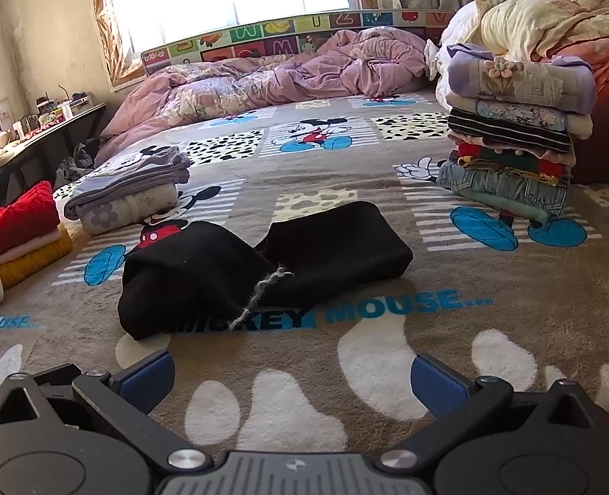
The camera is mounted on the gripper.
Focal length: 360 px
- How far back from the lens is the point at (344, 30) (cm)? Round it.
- 162cm.
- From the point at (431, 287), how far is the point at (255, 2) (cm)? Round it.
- 197cm.
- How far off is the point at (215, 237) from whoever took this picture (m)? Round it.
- 0.44m.
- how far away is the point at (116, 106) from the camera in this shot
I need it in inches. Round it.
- 75in.
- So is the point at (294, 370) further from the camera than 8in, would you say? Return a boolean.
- True
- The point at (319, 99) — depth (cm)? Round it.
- 151cm.
